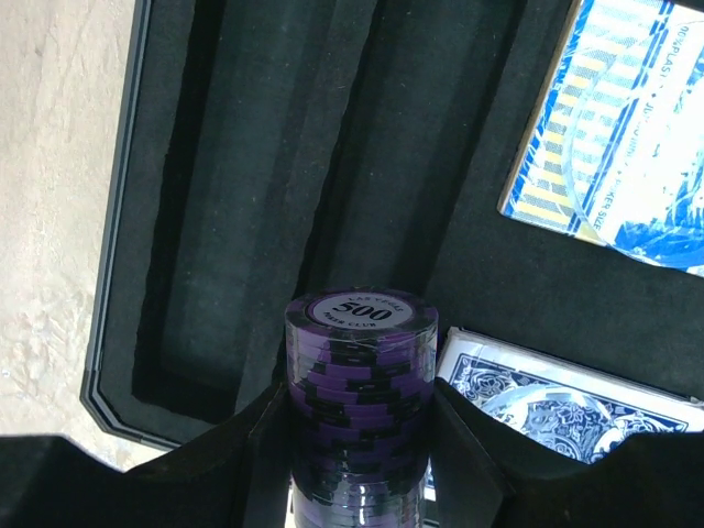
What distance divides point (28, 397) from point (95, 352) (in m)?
0.11

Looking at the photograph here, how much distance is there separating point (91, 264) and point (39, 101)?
0.07 m

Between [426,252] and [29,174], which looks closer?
[426,252]

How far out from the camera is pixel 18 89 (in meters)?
0.20

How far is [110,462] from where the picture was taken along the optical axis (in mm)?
255

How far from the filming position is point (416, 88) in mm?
160

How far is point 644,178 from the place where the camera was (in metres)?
0.13

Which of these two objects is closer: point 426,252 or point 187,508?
point 187,508

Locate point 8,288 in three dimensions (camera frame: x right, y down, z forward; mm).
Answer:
(-164, 12, 232)

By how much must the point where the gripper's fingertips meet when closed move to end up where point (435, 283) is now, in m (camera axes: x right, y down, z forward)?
(0.024, -0.032, 0.008)

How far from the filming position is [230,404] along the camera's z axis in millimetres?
193

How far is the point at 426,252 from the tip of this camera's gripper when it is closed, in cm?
5.5

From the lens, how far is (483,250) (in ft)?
0.49

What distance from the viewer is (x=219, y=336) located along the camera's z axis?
19.4 cm

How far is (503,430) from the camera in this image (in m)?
0.09

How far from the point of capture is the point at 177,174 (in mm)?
165

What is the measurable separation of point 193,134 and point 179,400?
10.1 centimetres

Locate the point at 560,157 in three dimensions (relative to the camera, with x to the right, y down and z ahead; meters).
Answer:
(0.059, -0.030, 0.132)

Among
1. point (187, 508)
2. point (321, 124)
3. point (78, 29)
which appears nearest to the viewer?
point (187, 508)

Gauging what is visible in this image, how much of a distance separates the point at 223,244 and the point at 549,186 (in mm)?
117

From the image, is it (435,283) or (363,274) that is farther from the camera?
(363,274)

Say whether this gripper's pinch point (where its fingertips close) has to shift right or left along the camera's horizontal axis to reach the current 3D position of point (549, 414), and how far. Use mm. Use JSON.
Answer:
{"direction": "right", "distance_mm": 62}

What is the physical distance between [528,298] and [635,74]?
0.07 metres

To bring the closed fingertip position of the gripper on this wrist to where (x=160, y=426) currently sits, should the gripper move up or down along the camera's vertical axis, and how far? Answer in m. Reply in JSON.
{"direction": "down", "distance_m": 0.024}

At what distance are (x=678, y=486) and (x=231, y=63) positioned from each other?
0.17 m

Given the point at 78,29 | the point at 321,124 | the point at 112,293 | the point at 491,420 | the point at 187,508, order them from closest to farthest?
the point at 187,508
the point at 491,420
the point at 321,124
the point at 112,293
the point at 78,29

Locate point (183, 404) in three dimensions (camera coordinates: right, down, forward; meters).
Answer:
(-0.065, 0.054, 0.186)
